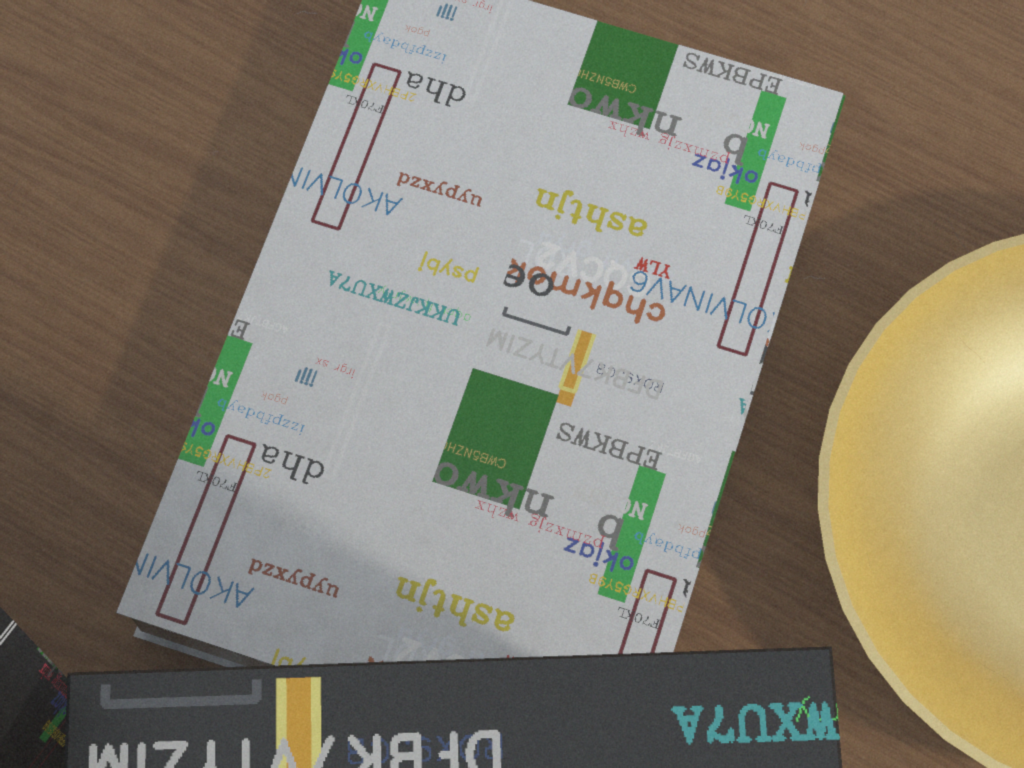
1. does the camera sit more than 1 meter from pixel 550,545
Nope
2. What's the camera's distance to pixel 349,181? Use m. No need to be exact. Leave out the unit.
0.65
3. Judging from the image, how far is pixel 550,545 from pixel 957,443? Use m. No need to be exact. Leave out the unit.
0.13
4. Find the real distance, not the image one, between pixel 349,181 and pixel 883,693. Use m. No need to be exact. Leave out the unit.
0.22
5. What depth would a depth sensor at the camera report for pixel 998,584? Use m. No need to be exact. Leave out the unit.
0.63
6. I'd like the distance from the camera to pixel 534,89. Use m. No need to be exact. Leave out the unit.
0.66
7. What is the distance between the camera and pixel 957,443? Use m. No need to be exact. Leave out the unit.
0.65
